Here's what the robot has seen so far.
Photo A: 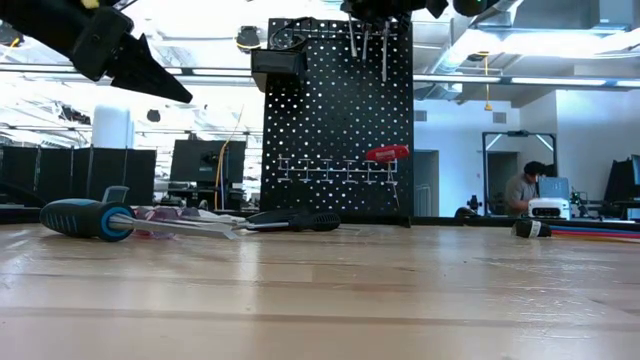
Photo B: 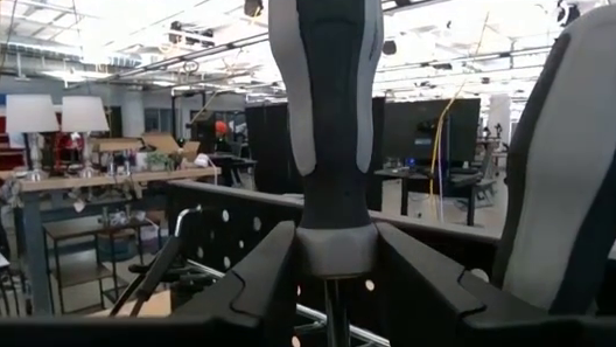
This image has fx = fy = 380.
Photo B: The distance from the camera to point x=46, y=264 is 2.17m.
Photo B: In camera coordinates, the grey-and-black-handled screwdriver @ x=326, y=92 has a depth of 0.10m.
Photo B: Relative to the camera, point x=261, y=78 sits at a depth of 4.88m.
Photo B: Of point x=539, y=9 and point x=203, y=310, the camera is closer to point x=203, y=310.
